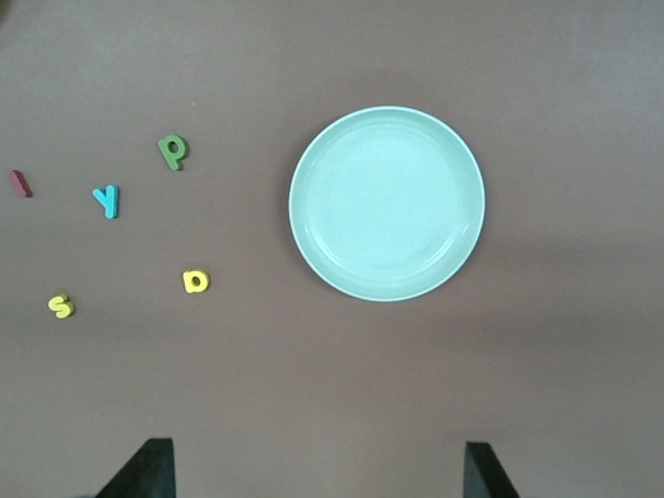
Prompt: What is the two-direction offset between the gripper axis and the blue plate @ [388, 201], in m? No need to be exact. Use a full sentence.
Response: The alignment correction needed for the blue plate @ [388, 201] in the gripper's own frame is 0.05 m to the right and 0.09 m up.

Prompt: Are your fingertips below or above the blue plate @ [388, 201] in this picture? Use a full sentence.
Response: The fingertips appear below the blue plate @ [388, 201] in the picture.

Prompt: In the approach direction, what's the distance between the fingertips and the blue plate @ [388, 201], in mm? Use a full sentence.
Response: Along where the gripper points, the separation between its tips and the blue plate @ [388, 201] is 366 mm.

